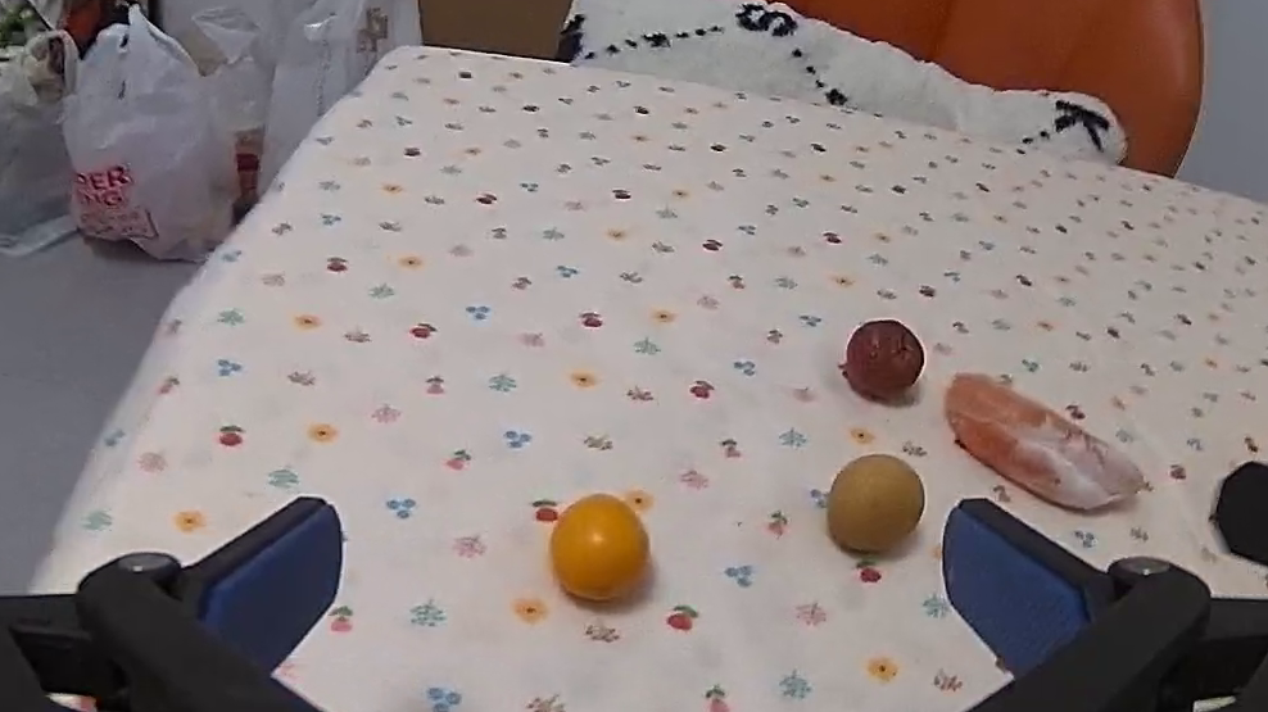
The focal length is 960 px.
Q1. After a horizontal mirror of the image, is the peeled segment found to the left or right of the small round orange fruit seen at (594, 538)?
A1. left

Q2. Is a small rightward camera yaw a good way to centre the peeled segment?
A2. yes

